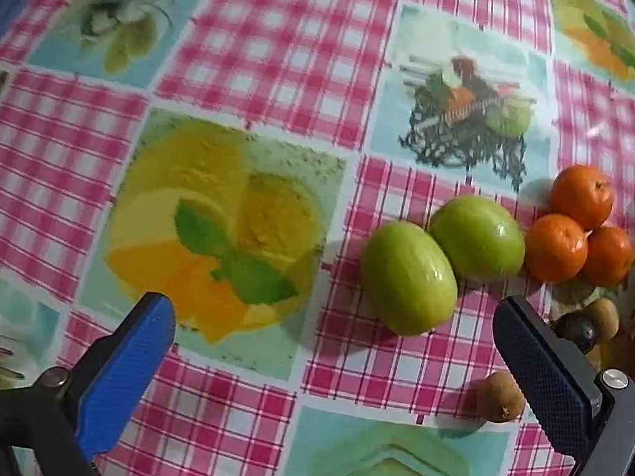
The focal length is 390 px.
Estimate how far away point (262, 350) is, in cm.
16.6
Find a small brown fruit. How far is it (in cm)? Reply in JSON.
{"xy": [499, 395], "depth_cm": 14.9}
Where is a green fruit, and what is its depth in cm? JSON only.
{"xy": [405, 274], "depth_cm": 15.1}
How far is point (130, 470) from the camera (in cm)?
13.1
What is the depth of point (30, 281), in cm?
16.0
